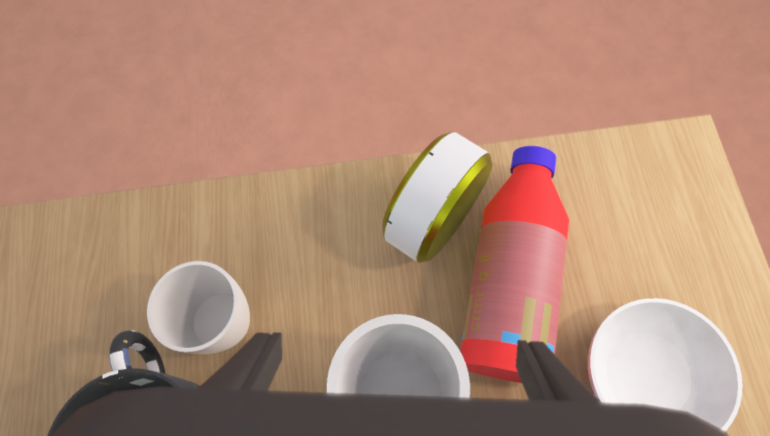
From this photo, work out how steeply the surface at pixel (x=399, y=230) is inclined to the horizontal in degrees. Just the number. 64
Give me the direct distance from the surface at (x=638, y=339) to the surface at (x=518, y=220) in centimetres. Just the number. 11.8
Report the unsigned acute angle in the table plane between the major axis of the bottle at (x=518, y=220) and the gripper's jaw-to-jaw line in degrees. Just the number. 80
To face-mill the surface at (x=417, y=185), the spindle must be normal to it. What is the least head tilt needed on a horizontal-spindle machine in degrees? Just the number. 70
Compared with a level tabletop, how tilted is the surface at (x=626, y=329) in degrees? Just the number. 37
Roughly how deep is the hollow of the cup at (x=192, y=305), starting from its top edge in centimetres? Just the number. 5.2
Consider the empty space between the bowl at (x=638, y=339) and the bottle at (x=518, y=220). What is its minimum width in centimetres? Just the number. 2.2
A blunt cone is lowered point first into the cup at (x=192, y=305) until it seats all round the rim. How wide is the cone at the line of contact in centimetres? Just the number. 5.0
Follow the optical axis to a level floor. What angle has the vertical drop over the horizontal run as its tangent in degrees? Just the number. 69
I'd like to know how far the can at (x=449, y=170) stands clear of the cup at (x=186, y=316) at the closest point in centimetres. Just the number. 9.7
